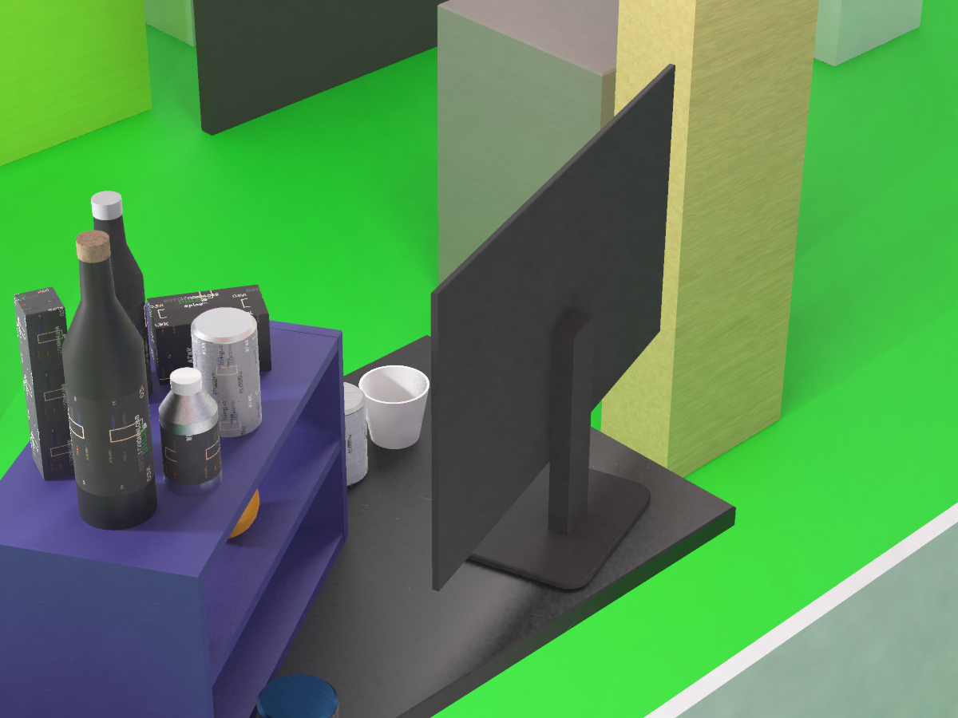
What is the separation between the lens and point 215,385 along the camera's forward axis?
2.294 meters

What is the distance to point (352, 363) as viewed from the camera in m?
4.455

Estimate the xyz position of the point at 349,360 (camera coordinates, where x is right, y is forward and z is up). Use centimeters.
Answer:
(-25.3, 446.2, -0.4)

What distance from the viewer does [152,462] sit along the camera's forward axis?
2197 millimetres

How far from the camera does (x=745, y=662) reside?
2.167 metres

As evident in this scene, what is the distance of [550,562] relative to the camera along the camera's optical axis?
2.605 m

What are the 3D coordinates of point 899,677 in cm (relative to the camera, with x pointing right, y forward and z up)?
(44.3, 240.7, -33.6)

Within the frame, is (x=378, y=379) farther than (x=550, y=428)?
Yes

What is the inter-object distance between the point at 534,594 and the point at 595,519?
14.9cm

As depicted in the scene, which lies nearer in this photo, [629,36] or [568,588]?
[568,588]

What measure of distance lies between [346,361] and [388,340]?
0.112m

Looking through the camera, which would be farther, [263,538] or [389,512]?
[389,512]

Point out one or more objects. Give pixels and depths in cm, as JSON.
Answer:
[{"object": "bottle", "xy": [107, 399], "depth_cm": 212.0}, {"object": "cup", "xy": [394, 404], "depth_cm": 276.1}]

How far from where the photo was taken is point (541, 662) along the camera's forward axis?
12.135 ft

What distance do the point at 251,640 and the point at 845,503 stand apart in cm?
183.3

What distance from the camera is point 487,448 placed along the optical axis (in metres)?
2.427

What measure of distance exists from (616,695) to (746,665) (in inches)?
58.66

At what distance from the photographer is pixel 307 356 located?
97.12 inches
